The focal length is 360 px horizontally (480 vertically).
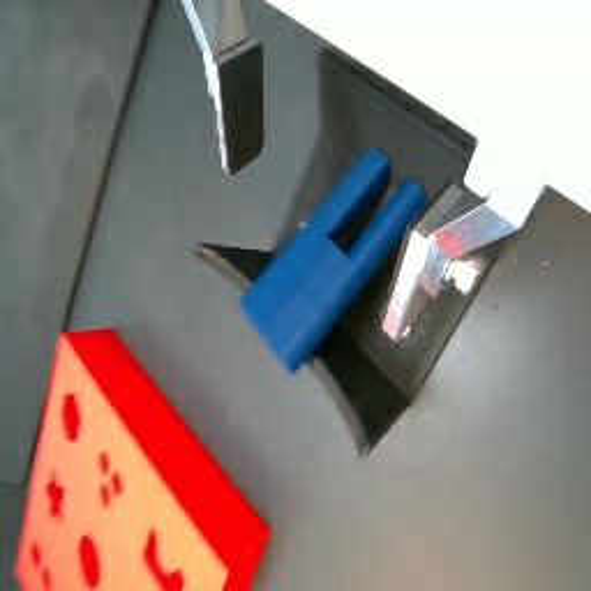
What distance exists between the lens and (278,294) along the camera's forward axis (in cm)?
18.0

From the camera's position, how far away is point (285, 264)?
185 millimetres

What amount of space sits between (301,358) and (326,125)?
0.118 meters

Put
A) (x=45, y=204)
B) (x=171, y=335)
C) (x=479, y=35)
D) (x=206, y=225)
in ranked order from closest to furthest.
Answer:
(x=479, y=35) → (x=206, y=225) → (x=171, y=335) → (x=45, y=204)

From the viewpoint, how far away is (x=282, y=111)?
0.258 m

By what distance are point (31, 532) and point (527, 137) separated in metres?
0.483

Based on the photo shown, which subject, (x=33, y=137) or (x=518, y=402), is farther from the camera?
(x=33, y=137)

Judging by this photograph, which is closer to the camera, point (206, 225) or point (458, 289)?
point (458, 289)

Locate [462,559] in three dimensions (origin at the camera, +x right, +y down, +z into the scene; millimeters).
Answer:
(97, 109, 199)

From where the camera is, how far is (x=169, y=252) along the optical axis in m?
0.324

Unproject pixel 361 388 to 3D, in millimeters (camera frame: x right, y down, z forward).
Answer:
(37, 35, 183)

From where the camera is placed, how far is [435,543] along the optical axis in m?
0.207

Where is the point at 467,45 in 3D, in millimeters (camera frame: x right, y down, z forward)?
(33, -35, 66)

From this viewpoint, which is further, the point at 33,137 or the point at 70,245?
the point at 70,245

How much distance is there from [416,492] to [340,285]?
109 millimetres

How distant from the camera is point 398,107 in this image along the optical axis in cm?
17.8

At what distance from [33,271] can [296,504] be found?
0.337 metres

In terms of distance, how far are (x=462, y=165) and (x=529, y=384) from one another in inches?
3.56

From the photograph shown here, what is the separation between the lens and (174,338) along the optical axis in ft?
1.060

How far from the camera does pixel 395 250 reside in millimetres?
209

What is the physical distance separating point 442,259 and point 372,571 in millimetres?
185

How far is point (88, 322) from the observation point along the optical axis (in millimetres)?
397

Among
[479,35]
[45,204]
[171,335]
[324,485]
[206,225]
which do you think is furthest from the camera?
[45,204]
